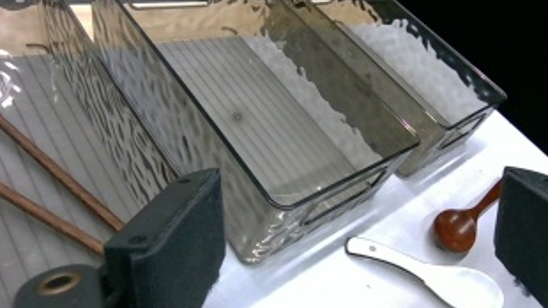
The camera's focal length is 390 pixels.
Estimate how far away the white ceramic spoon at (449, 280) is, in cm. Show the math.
Actual size ≈ 12.1 cm
Edges: (366, 239), (500, 306)
Size in the image = √((500 - 366)² + (306 - 239)²) = 150 px
Distance from the camera = focal length · actual size / size in the image = 390 · 12.1 / 150 = 31.5 cm
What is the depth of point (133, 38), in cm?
27.8
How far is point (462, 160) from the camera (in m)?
0.46
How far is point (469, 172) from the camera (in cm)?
44.8
